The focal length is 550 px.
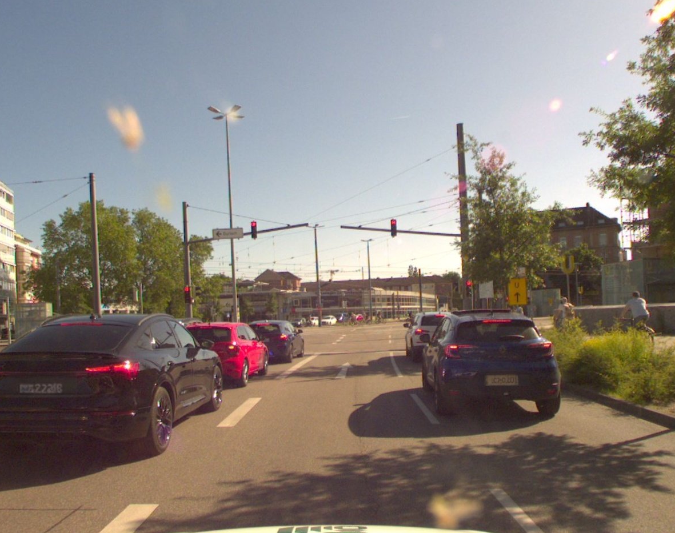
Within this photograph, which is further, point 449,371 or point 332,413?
point 332,413

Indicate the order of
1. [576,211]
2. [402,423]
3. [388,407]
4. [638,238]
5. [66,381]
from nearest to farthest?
1. [66,381]
2. [402,423]
3. [638,238]
4. [388,407]
5. [576,211]

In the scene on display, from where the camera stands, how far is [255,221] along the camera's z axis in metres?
27.3

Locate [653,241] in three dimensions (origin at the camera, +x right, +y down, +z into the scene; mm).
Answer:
(4566, -326, 8297)

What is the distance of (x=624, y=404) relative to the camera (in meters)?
8.60

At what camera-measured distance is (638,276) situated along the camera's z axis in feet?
120

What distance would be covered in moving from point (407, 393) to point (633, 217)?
4834 mm

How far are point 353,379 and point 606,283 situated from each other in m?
31.6

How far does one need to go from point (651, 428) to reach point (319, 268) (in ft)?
228

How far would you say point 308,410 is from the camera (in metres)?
8.81

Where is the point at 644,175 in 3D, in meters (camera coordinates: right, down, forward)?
(4.60, -1.31, 8.68)

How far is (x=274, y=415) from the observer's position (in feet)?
27.3

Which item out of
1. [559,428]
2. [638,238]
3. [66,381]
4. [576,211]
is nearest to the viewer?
[66,381]

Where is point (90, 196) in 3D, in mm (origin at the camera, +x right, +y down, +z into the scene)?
(-9495, -2589, 21138)

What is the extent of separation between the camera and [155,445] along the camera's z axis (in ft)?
19.5

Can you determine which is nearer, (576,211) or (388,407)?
(388,407)

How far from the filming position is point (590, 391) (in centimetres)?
990

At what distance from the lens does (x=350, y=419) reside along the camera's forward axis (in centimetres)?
808

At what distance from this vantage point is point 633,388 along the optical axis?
9435mm

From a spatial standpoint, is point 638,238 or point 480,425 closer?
point 480,425

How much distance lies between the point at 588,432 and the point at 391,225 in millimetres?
20959

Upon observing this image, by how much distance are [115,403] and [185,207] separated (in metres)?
23.0

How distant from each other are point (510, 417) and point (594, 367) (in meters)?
3.58
